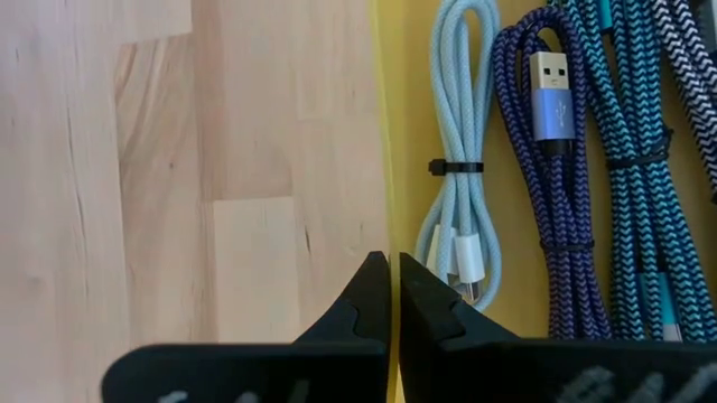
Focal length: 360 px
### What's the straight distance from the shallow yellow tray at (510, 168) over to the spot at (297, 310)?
roughly 4.1 inches

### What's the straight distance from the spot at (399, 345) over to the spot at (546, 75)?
roughly 3.8 inches

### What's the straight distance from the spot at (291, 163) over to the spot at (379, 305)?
roughly 3.9 inches

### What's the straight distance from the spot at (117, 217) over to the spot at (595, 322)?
roughly 8.2 inches

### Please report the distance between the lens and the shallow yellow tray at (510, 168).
roughly 5.3 inches

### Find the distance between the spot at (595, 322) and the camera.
roughly 4.7 inches

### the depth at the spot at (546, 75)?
roughly 4.7 inches

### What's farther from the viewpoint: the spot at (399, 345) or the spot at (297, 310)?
the spot at (297, 310)

